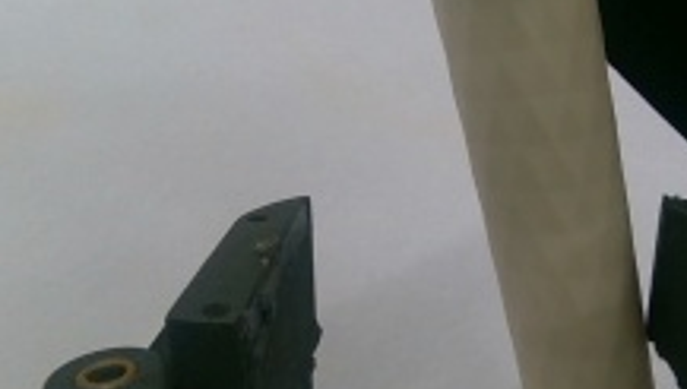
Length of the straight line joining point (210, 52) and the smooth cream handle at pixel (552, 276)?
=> around 0.197 m
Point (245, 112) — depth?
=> around 0.239 m
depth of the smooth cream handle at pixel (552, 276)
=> around 0.080 m
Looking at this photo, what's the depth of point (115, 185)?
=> around 0.205 m
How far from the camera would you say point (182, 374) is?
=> around 0.074 m
